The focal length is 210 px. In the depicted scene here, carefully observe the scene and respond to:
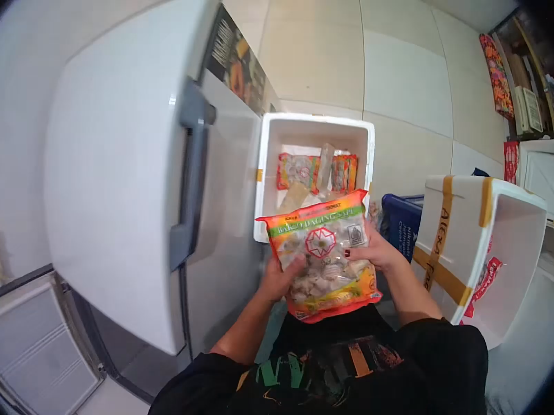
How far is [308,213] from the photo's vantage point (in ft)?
1.105

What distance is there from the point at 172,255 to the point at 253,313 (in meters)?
0.175

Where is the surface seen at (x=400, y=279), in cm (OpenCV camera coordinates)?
(22.5, 12.7, 32.2)

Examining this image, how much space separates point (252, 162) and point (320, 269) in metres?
0.557

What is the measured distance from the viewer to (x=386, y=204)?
3.320ft

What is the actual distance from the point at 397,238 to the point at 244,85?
0.883 metres

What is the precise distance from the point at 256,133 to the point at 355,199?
22.23 inches

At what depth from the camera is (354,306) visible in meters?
0.338

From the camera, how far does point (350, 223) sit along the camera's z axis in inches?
12.90

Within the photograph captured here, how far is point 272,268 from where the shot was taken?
14.38 inches

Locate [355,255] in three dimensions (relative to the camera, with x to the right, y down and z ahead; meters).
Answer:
(0.130, 0.078, 0.328)

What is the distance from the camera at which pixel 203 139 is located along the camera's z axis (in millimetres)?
307

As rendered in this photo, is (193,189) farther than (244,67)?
No

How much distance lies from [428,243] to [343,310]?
0.379 meters

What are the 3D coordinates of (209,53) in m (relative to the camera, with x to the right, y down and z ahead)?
(-0.128, -0.308, 0.325)

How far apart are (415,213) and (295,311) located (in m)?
0.662

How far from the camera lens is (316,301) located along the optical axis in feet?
1.137

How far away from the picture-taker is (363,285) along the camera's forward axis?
0.328 metres

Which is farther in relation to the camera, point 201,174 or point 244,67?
point 244,67

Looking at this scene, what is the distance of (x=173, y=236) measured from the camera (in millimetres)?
330
